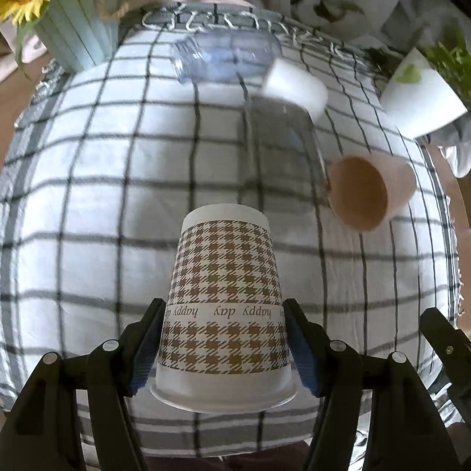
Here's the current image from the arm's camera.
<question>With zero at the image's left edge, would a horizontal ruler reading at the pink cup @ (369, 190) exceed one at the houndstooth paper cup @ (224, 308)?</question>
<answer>yes</answer>
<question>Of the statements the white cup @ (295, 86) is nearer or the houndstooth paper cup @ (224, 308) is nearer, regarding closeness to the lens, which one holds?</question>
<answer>the houndstooth paper cup is nearer</answer>
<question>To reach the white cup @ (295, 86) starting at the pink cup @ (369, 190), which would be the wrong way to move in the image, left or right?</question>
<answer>right</answer>
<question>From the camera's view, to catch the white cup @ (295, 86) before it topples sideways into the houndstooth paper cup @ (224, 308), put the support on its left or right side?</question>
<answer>left</answer>
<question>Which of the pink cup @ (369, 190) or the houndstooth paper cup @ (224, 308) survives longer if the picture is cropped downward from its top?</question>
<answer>the houndstooth paper cup</answer>
